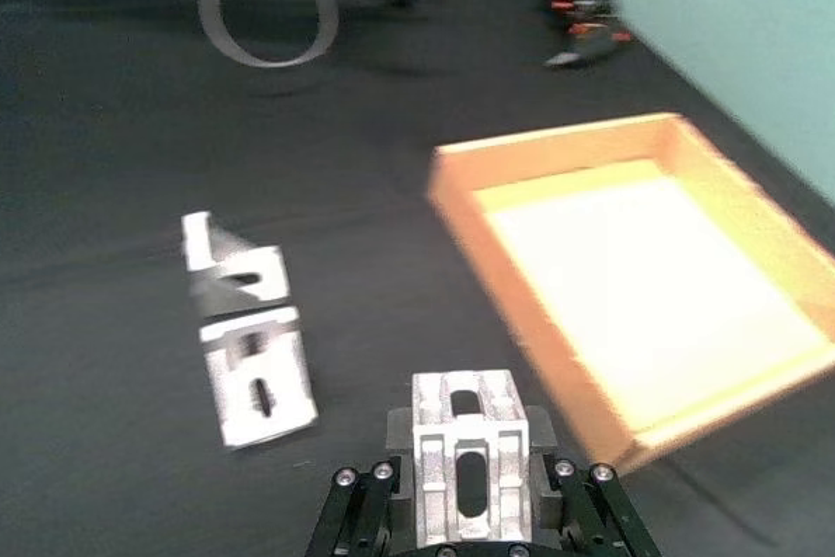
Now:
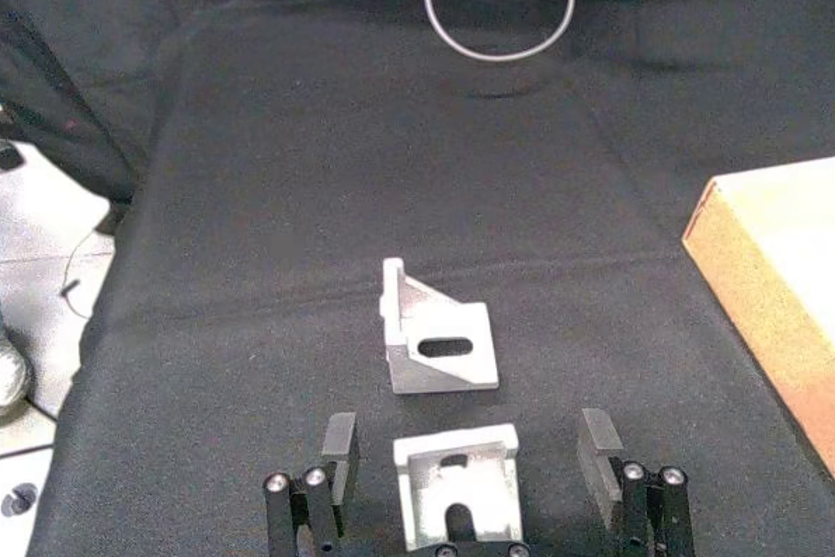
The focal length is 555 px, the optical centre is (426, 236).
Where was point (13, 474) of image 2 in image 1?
out of view
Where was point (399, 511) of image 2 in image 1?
[219, 397]
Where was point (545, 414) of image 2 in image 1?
[326, 319]
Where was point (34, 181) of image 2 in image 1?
out of view
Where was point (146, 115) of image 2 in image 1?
out of view
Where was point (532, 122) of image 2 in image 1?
[308, 115]
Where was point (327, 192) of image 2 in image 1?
[132, 176]
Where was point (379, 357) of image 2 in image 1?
[189, 299]
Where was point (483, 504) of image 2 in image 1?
[282, 376]
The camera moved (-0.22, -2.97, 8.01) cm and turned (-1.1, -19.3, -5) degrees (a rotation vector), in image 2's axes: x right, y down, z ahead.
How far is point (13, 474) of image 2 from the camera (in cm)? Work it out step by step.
Match in image 1: out of view, so can't triangulate
Depth ≈ 64.2 cm
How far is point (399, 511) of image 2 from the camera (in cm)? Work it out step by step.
Match in image 1: (219, 397)
Lens distortion: small
With the camera's turn undone = (219, 397) rotated by (1.1, 19.3, 5) degrees = (404, 366)
Disparity in y = 366 - 511 = -145 px
Pixels from centre = 366 - 236 = 130 px
Depth = (focal length * move down - pixels from centre * move ahead) / disparity = (555 * (-2.97) - 130 * 8.01) / (-145) = (-1648.35 - 1041.3) / (-145) = -2689.65 / (-145) = 18.5 cm
